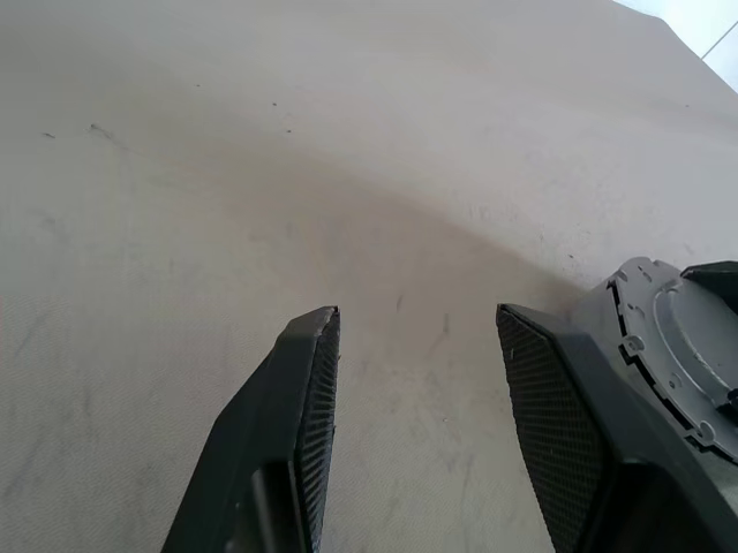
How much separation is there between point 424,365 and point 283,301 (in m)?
0.063

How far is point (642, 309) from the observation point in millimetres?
178

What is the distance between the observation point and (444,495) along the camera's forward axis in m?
0.156

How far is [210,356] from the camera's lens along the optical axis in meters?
0.157

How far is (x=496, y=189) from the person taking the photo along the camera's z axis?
0.909 ft

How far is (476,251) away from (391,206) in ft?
0.165

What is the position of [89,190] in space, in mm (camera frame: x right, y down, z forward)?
(-112, -36, 179)

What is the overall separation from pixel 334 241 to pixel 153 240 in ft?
0.246

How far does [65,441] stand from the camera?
127 mm

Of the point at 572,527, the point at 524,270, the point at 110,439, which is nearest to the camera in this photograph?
the point at 572,527

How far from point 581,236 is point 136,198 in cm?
24.5

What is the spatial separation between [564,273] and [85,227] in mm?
231

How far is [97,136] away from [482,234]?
0.191 metres

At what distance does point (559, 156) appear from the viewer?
0.331 m

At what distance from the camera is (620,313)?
0.175 metres

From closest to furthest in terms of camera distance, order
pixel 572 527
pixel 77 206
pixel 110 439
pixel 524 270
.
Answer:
pixel 572 527 → pixel 110 439 → pixel 77 206 → pixel 524 270

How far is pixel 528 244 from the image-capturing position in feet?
0.840

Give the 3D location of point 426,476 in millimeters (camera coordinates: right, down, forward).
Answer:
(20, 69, 158)

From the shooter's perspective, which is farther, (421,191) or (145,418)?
(421,191)

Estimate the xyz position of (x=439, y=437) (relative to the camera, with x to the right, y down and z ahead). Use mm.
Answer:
(26, 59, 169)

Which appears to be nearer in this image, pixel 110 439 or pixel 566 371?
pixel 566 371

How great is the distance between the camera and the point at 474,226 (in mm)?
249
